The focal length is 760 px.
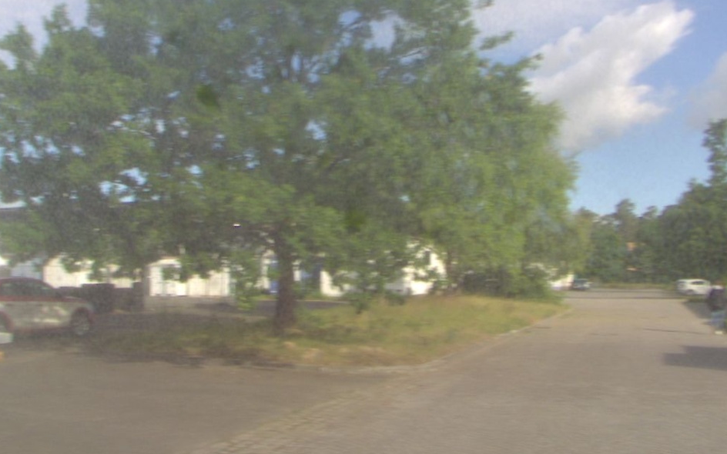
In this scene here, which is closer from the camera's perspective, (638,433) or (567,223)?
(638,433)

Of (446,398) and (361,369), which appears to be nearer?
(446,398)

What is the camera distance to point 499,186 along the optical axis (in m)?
31.3

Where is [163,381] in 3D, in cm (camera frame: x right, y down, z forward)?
(-290, 215, 1063)

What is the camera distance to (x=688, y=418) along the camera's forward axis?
859 centimetres

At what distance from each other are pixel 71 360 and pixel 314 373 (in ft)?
14.8

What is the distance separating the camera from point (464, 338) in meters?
17.6

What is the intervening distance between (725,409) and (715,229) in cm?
5625

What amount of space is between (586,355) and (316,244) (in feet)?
24.2

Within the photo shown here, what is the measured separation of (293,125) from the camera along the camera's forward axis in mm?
14234

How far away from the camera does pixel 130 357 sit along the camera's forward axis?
14021 mm

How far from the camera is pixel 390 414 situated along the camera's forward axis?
347 inches

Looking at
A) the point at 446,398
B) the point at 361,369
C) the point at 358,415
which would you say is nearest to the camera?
the point at 358,415

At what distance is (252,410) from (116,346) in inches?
290

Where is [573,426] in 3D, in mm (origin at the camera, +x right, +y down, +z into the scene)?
(2200, 2038, 8101)

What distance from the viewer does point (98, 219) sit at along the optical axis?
55.1 feet

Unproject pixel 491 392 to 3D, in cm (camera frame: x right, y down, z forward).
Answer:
(178, 224, 1069)

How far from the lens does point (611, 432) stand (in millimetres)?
7879

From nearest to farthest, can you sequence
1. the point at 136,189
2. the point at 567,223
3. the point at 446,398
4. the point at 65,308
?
1. the point at 446,398
2. the point at 136,189
3. the point at 65,308
4. the point at 567,223

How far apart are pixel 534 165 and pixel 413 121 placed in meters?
18.3

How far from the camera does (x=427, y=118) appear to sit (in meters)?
13.4

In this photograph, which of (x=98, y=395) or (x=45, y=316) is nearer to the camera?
(x=98, y=395)

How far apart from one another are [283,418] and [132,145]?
226 inches
